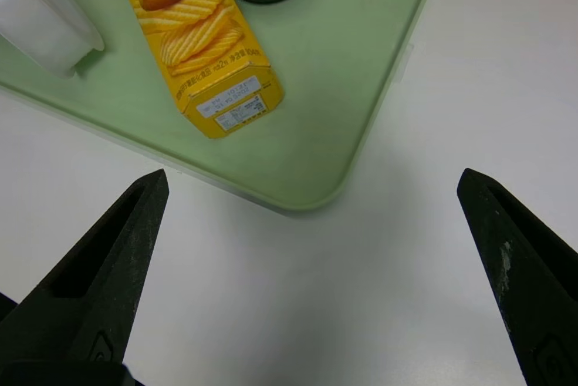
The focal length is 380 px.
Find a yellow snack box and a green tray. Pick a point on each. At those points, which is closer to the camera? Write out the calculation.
Yellow snack box: at (222, 81), depth ≈ 21.4 cm
Green tray: at (331, 33), depth ≈ 27.1 cm
Compare the depths: 21.4 < 27.1
Closer: yellow snack box
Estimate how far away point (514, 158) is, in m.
0.230
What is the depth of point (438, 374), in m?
0.216
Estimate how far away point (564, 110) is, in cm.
23.0
